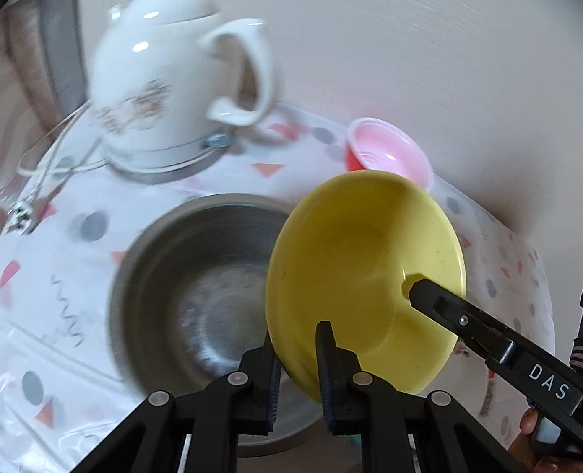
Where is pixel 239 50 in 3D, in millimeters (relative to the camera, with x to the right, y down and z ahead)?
(-46, -168, 183)

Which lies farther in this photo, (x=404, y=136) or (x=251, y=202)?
(x=404, y=136)

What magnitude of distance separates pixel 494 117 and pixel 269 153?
0.34 metres

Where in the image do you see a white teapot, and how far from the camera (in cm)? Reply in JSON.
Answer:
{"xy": [173, 90], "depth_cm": 15.4}

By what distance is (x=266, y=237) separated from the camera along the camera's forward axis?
20.0 cm

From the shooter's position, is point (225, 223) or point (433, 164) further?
point (433, 164)

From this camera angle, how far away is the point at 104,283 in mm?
173

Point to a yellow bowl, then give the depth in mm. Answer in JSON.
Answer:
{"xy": [362, 262], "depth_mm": 148}

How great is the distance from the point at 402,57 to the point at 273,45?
15.6 centimetres

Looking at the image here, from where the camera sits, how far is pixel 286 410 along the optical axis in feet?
0.47

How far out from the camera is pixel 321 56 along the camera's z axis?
0.846ft

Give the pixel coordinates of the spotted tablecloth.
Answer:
[48,303]

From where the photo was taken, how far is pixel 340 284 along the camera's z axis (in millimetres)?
142

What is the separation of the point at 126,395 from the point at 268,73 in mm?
257

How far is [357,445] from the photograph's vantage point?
16.8 centimetres

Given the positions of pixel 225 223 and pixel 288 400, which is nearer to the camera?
pixel 288 400

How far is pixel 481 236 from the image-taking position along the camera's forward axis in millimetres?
351

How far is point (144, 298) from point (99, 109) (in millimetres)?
158

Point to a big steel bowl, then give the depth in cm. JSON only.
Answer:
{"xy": [190, 295], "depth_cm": 19.0}

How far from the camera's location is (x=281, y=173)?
271 millimetres

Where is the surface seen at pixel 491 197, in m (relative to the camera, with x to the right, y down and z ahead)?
(0.403, -0.090, 0.403)
